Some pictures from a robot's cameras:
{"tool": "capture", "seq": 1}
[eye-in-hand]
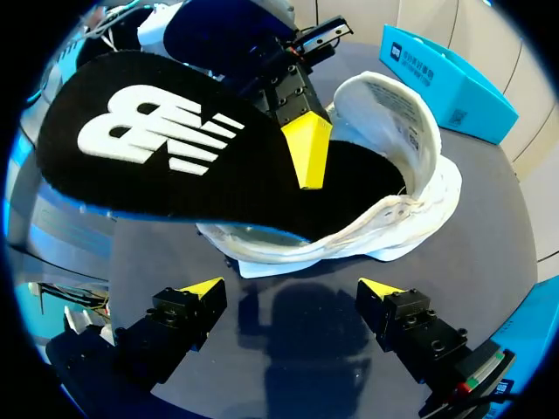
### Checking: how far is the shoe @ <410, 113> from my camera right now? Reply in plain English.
Roughly 6.3 cm from the viewpoint.

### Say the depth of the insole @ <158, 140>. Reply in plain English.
4.1 cm.

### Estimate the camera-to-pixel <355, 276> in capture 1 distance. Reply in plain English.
That's 17.7 cm.

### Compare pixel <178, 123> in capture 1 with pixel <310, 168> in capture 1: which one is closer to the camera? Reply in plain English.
Pixel <178, 123> in capture 1 sits closer.

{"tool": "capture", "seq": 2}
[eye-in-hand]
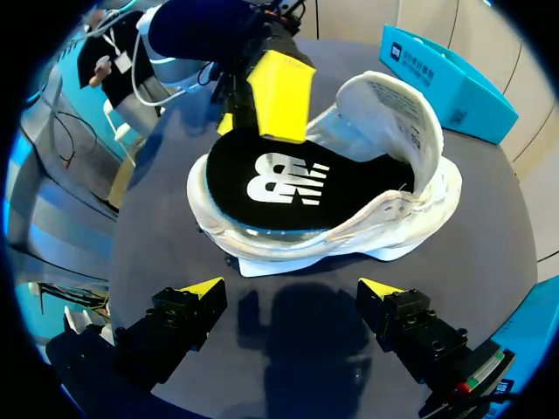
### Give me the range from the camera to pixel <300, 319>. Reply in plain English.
Estimated at 16.5 cm.

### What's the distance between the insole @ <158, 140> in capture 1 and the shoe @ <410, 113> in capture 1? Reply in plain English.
Around 10.1 cm, point to point.

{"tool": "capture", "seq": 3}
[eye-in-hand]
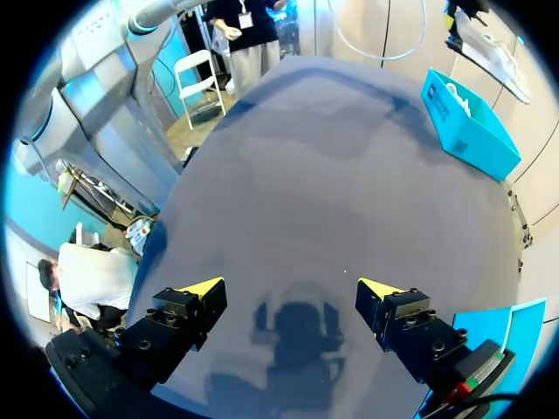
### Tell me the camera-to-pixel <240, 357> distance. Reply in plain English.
The camera is 21.7 cm from pixel <240, 357>.

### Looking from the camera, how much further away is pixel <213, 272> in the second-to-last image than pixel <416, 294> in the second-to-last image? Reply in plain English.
Pixel <213, 272> in the second-to-last image sits 12.2 cm further back.

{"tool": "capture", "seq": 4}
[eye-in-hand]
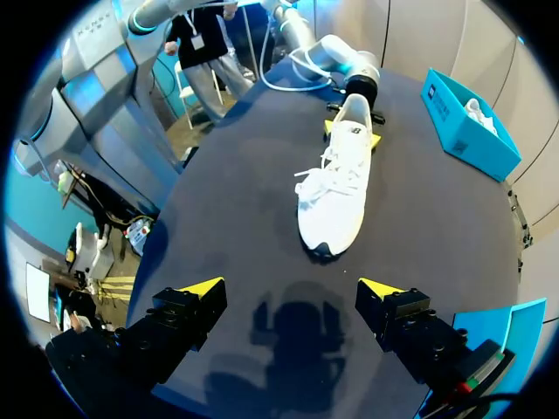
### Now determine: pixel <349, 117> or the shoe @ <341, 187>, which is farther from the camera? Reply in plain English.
It's pixel <349, 117>.

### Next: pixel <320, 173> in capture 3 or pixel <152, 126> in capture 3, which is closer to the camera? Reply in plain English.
It looks like pixel <320, 173> in capture 3 is nearer.

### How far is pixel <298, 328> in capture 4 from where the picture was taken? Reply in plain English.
23.5 cm.

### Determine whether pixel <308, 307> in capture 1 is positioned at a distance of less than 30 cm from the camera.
yes

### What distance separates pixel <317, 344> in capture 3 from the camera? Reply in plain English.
Close to 22.1 cm.

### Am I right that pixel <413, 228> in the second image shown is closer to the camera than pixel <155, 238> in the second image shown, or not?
yes

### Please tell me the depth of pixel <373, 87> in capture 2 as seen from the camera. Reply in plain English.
Roughly 7.2 cm.

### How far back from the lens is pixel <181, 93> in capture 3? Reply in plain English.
The depth is 139.2 cm.

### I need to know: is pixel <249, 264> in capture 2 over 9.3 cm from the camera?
yes

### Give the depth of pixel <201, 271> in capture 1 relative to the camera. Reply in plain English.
Depth: 19.1 cm.

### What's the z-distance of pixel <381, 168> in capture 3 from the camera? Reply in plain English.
The depth is 34.1 cm.

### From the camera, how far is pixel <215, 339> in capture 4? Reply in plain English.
Close to 23.1 cm.

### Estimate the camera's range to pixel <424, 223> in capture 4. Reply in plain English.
Roughly 28.3 cm.

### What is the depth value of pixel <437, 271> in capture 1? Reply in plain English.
The depth is 16.5 cm.

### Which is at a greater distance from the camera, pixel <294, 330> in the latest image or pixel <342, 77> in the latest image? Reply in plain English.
Probably pixel <342, 77> in the latest image.

